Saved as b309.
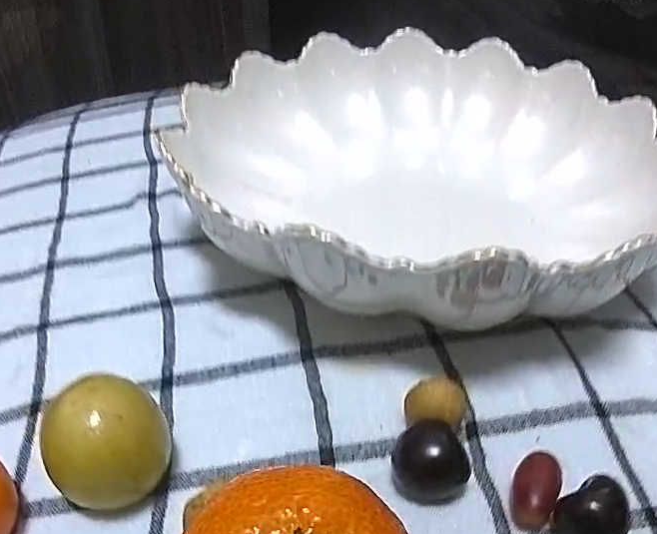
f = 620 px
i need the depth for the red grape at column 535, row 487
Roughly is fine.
About 8 in.
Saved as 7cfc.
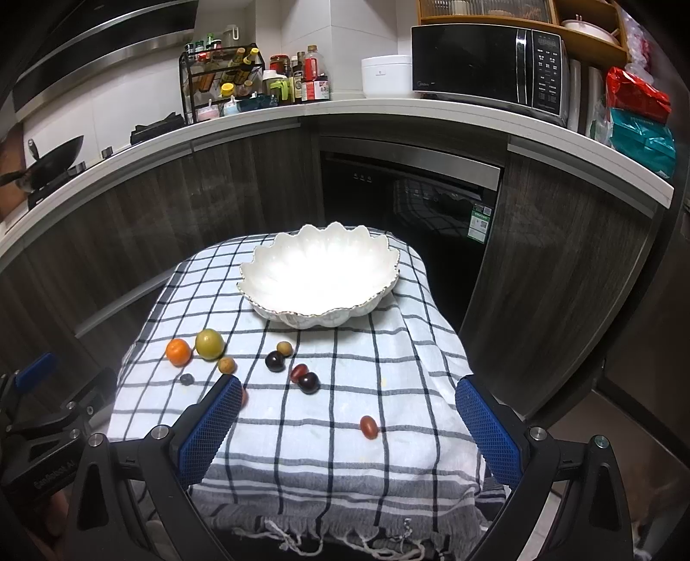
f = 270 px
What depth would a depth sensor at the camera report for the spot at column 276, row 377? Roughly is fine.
About 14 in.
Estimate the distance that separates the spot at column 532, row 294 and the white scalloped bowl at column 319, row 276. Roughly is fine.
About 18 in.
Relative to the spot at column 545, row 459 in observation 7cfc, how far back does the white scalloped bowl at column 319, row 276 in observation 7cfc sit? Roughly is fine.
About 19 in.
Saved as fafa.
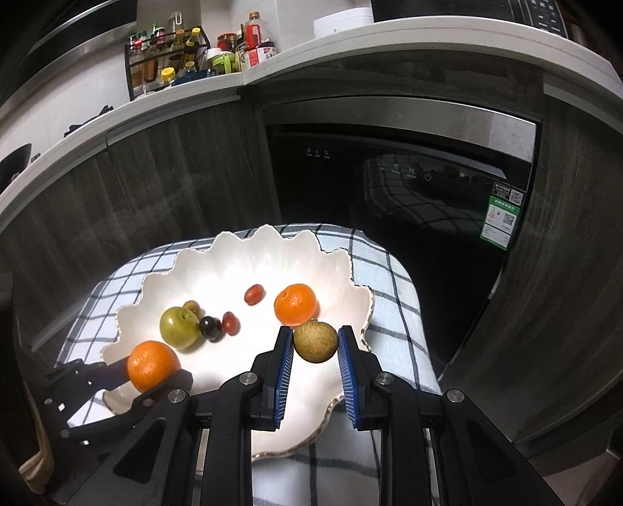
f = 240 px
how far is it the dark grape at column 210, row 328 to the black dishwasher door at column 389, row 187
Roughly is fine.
About 13 in.
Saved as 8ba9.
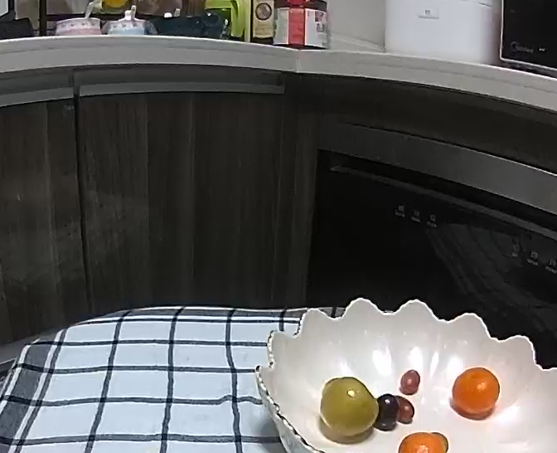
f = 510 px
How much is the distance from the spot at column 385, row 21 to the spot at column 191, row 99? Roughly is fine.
About 24 in.
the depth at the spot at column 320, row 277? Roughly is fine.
About 36 in.
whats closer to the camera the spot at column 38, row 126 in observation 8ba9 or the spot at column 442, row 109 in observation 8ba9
The spot at column 38, row 126 in observation 8ba9.
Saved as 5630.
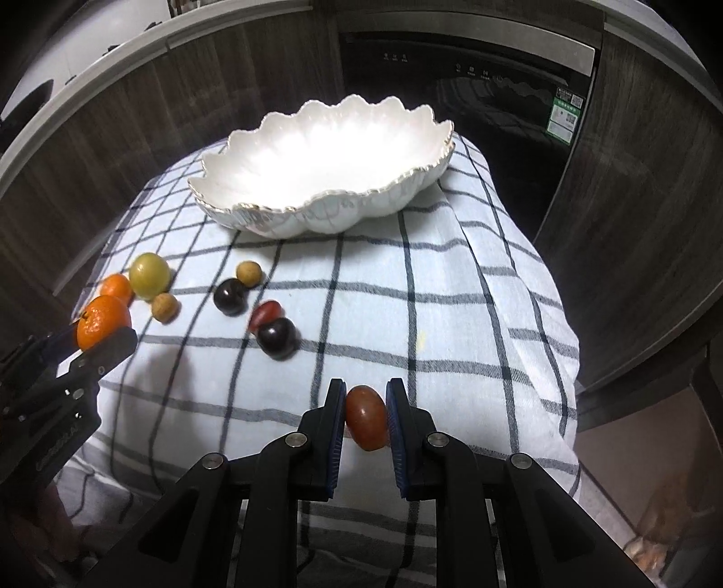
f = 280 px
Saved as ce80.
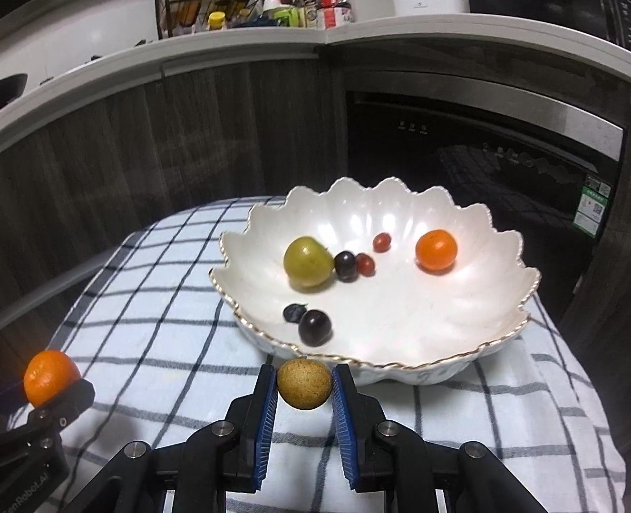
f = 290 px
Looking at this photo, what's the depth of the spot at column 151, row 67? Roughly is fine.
About 16 in.
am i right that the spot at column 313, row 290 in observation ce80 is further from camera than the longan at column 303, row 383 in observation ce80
Yes.
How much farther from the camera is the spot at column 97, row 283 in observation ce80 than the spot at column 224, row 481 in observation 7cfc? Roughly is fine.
3 in.
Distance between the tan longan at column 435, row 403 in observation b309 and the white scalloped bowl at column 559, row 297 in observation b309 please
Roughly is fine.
About 3 in.
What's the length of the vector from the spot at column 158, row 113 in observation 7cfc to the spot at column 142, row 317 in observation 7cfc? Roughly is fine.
About 36 in.
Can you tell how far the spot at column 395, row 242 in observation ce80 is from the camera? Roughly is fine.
About 14 in.
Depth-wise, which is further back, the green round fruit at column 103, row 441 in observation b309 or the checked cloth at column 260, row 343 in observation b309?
The checked cloth.
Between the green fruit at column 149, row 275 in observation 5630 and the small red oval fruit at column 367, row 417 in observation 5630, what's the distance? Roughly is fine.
About 10 in.
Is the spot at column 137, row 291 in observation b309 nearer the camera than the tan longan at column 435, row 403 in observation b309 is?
No.
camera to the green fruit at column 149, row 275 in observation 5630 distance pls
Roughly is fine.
About 8 in.
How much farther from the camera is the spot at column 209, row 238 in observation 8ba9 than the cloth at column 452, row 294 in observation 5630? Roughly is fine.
24 in.
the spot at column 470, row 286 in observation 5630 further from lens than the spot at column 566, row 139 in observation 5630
No.
